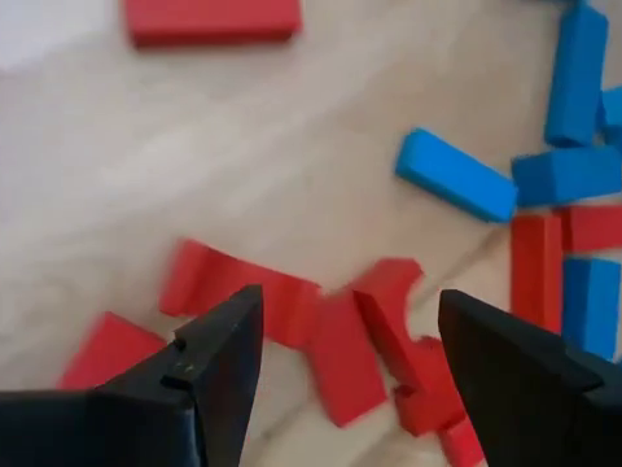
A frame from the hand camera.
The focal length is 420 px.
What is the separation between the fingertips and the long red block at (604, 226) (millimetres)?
248 mm
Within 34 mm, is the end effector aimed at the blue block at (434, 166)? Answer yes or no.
no
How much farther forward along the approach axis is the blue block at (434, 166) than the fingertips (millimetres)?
128 mm
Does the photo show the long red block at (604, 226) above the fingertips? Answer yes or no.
yes
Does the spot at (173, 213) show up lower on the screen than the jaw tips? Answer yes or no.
no
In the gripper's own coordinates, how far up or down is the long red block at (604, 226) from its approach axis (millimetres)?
down by 32 mm
